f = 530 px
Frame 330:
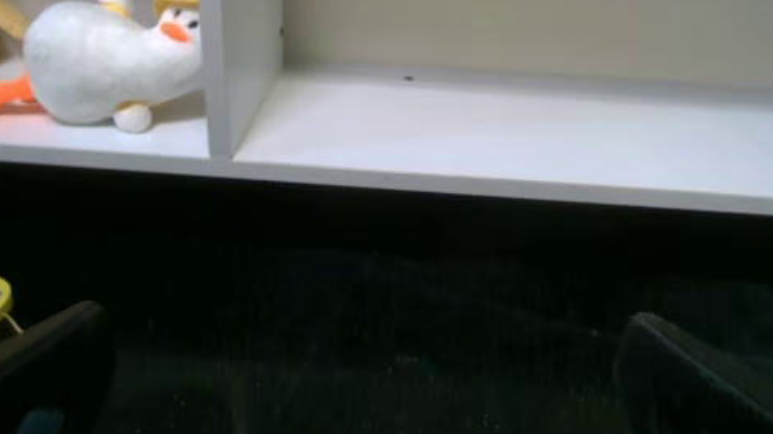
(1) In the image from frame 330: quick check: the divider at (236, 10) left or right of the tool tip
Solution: Left, no doubt.
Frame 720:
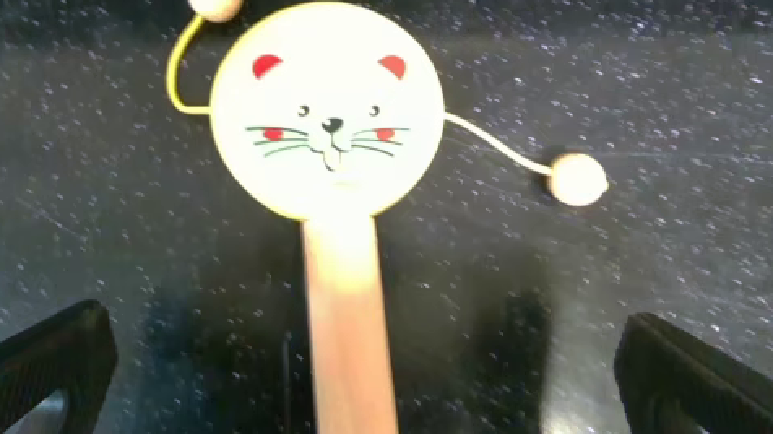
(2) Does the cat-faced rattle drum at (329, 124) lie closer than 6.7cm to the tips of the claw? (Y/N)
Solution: Y
